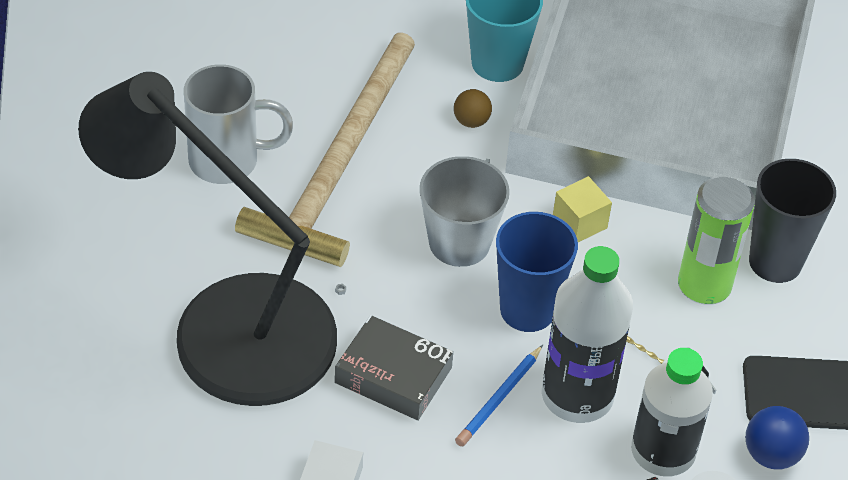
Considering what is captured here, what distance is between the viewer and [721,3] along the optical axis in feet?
7.066

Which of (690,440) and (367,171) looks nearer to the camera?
(690,440)

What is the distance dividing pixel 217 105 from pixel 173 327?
0.826ft

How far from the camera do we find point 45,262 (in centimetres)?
190.6

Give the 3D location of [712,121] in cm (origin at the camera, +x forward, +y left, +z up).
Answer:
(206.1, -30.0, 12.3)

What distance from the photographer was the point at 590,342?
172.0 centimetres

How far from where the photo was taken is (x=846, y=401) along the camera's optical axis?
1.833 m

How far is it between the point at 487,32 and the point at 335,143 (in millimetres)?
195

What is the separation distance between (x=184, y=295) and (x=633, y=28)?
1.946 ft

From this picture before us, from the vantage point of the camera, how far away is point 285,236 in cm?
191.1

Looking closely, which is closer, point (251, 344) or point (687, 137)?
point (251, 344)

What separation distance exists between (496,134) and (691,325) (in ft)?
0.987

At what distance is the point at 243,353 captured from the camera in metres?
1.826

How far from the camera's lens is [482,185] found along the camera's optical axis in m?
1.924

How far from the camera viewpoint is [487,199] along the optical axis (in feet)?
6.326

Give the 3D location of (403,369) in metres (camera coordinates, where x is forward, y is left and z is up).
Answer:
(1.810, 0.019, -0.118)

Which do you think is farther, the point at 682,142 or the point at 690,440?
the point at 682,142

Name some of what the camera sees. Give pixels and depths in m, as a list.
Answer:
- pencil (497, 398): 1.816 m
